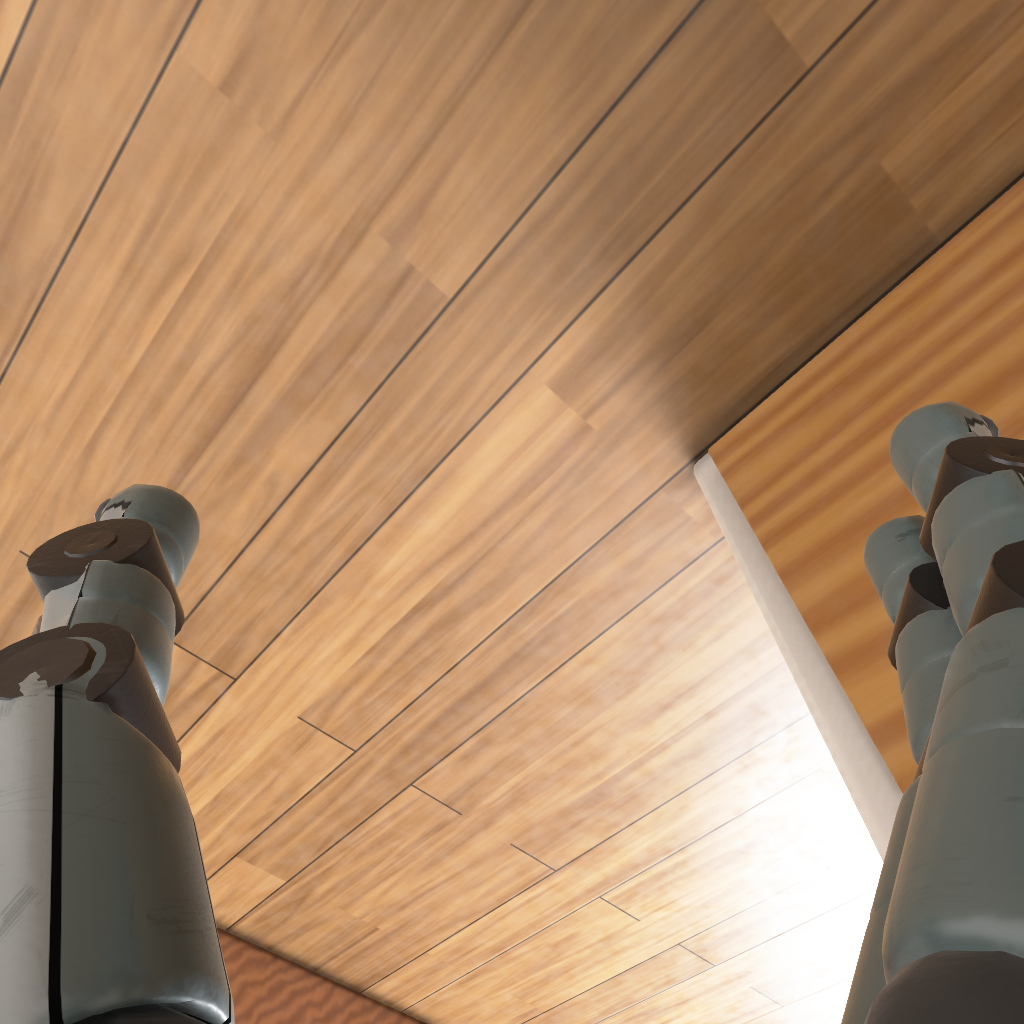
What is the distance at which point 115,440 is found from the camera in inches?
36.84

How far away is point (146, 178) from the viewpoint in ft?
2.528

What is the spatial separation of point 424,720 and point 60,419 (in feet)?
2.441

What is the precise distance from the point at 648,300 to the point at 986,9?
0.428m

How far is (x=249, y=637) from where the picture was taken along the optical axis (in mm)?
1105

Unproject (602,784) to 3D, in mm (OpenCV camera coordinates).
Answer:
(173, 521, 1254)

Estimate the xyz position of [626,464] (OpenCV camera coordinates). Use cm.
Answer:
(16.2, -6.7, 92.9)

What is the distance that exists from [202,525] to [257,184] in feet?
1.630

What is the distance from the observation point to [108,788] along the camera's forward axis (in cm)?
6.4

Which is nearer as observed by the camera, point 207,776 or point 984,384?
point 984,384

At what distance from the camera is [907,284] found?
0.728 m

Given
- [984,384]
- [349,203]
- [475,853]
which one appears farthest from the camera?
[475,853]

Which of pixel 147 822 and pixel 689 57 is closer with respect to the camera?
pixel 147 822

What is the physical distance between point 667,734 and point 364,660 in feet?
1.825

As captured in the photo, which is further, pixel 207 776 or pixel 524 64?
pixel 207 776

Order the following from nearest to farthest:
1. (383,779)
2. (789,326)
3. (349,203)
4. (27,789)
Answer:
(27,789), (349,203), (789,326), (383,779)

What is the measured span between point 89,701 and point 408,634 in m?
1.041

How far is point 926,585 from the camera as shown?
106 millimetres

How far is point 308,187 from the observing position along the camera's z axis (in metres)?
0.770

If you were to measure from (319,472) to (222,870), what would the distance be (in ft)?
3.357

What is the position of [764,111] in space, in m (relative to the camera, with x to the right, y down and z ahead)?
(0.277, -0.439, 0.719)

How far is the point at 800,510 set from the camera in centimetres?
63.0

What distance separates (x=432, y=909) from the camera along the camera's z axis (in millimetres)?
1472
